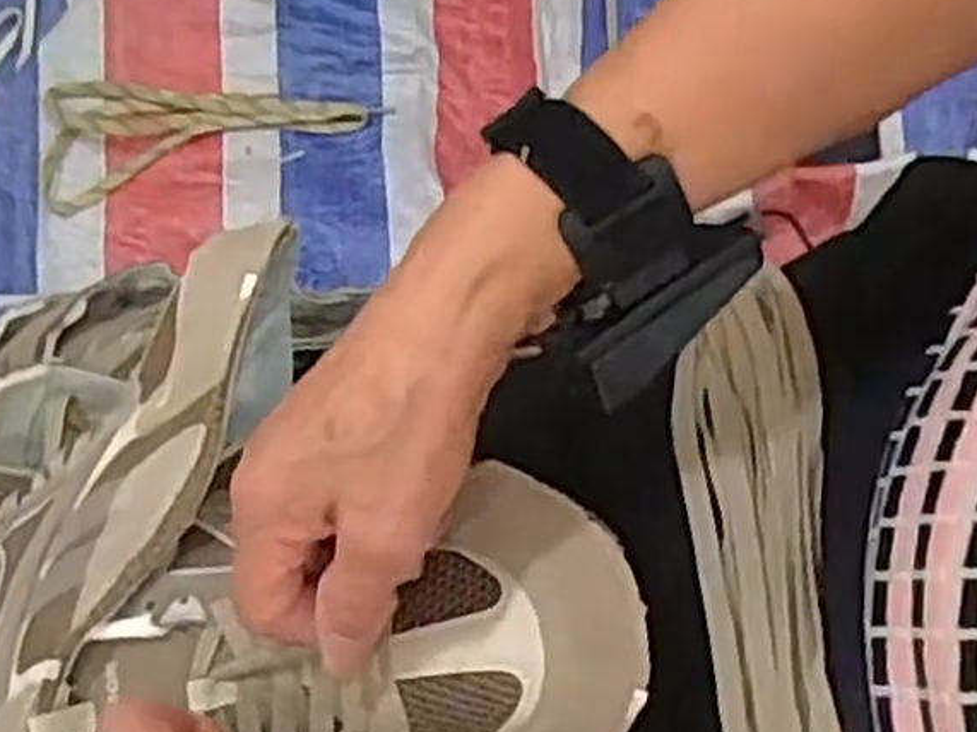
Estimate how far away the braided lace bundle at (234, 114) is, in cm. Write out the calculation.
Edges: (49, 209), (381, 109)
True size ≈ 23.9 cm
Size in pixels = √((381 - 49)² + (209 - 109)²) = 347 px
Focal length ≈ 1210 px
Distance from the camera = focal length · true size / size in pixels = 1210 · 23.9 / 347 = 83.3 cm
